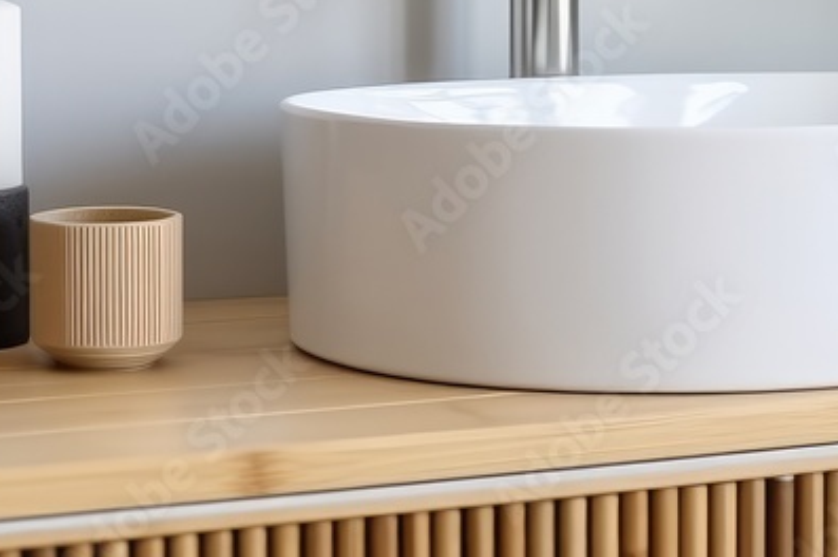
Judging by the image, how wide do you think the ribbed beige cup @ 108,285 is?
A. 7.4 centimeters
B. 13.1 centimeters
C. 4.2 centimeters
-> A. 7.4 centimeters
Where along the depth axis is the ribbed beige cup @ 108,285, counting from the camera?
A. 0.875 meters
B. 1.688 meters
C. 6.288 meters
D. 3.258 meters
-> B. 1.688 meters
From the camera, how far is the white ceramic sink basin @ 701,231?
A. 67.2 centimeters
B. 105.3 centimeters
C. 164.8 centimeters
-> C. 164.8 centimeters
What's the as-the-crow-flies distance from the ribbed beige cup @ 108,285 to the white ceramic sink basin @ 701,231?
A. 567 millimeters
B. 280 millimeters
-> B. 280 millimeters
